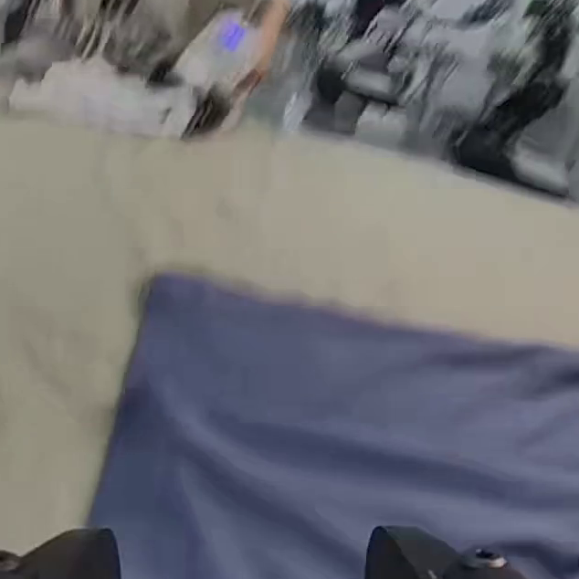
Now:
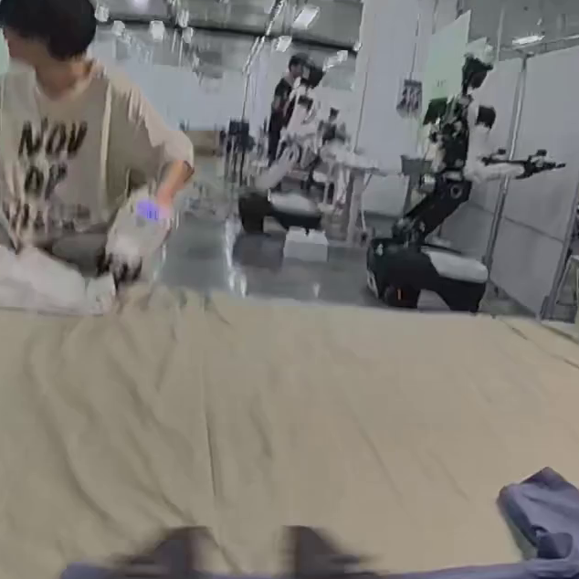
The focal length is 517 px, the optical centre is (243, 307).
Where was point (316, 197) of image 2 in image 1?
[393, 82]
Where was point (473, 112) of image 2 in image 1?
[577, 17]
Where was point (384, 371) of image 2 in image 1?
[501, 239]
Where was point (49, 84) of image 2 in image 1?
out of view
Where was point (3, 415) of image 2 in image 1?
[68, 215]
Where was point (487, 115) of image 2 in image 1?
out of view
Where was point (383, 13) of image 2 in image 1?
out of view
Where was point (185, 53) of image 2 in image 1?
out of view
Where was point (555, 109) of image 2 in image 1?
out of view
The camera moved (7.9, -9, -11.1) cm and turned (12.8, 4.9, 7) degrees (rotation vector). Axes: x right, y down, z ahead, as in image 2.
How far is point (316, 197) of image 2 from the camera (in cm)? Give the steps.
Match in image 1: (393, 82)
Lens distortion: too large to triangulate
Estimated depth ≈ 472.5 cm
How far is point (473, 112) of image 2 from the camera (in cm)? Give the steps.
Match in image 1: (577, 17)
Lens distortion: too large to triangulate
Estimated depth ≈ 250.5 cm
